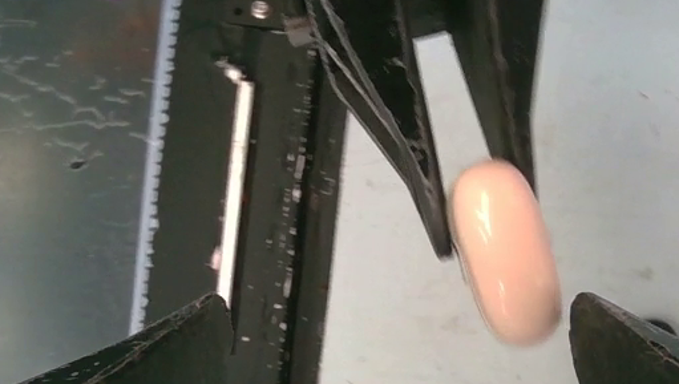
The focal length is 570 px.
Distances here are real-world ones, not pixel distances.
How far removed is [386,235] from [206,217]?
15.1 centimetres

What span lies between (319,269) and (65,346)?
22.2cm

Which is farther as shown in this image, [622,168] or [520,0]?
[622,168]

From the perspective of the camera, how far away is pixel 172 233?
0.494 m

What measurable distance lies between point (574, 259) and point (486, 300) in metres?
0.351

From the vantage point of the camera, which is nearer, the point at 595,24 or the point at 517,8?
the point at 517,8

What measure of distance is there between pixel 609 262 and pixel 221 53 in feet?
1.218

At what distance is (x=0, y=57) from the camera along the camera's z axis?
515mm

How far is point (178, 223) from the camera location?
494 mm

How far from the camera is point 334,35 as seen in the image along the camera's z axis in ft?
0.590

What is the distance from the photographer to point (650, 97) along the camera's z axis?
1.533 feet

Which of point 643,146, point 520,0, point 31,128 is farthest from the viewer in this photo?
point 31,128

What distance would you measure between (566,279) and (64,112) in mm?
445

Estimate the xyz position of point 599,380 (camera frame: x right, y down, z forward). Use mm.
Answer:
(57, 41, 117)

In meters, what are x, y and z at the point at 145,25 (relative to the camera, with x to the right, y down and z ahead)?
(-0.159, -0.137, 0.506)

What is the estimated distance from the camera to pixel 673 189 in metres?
0.461

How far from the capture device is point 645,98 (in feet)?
1.534

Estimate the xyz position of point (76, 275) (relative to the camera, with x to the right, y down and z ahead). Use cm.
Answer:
(-21.9, 7.1, 50.0)

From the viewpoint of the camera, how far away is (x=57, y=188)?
50.5 cm

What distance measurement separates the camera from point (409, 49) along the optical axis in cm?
15.1

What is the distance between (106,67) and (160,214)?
131 mm

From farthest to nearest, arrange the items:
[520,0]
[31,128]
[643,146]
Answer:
[31,128], [643,146], [520,0]
